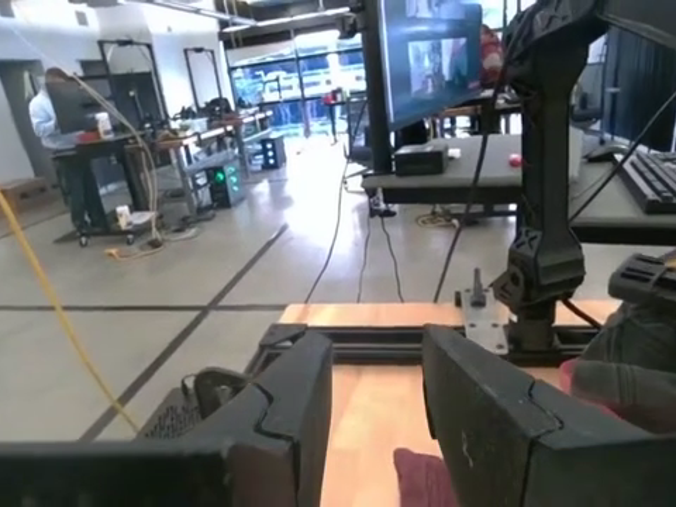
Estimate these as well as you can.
Tell me how far it is between the surface at (638,348) and the person at (44,117). [m] Tell me briefly.
The estimated distance from the person at (44,117) to the surface at (638,348) is 4.55 m.
Tell me how far it is between the surface at (559,114) and the surface at (314,196). [m] Tell me briefly.
The estimated distance from the surface at (314,196) to the surface at (559,114) is 4.63 m.
Tell me how far it is between the surface at (99,333) and the surface at (427,275). [m] Tell me briefly.
The estimated distance from the surface at (427,275) to the surface at (99,333) is 2.04 m.
Tell me how far it is between the surface at (320,34) and the surface at (635,113). [m] Tell me briefly.
The estimated distance from the surface at (635,113) to the surface at (320,34) is 3.55 m.
Does the person at (44,117) fall at a range of less than 3 m from the camera?
No.
